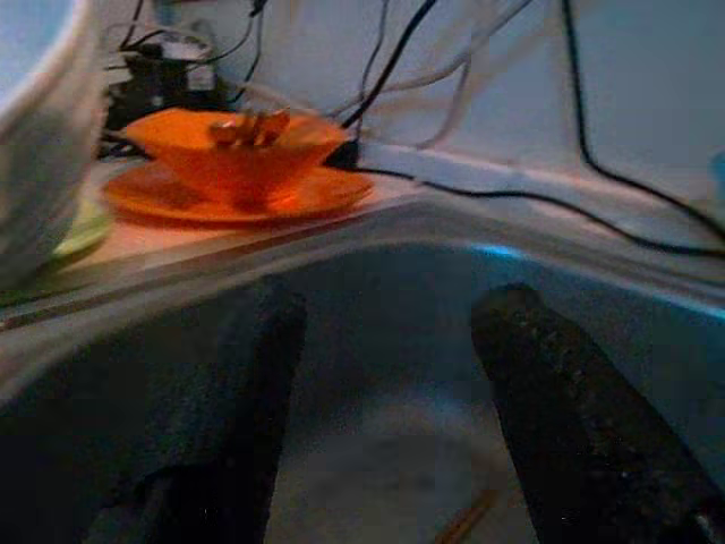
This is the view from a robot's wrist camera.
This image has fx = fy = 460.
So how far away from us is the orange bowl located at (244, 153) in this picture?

The camera is 12.8 inches from the orange bowl located at (244, 153).

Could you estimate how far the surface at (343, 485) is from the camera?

The surface at (343, 485) sits about 13.1 inches away.

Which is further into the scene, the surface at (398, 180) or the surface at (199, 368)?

The surface at (398, 180), by depth.

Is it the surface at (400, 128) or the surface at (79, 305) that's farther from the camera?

Looks like the surface at (400, 128).

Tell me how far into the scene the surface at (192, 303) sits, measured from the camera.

About 9.9 inches.

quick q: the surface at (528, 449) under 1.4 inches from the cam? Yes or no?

No

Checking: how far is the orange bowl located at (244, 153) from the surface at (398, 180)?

roughly 7.5 inches

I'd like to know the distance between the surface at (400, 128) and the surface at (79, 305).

Roughly 14.1 inches.

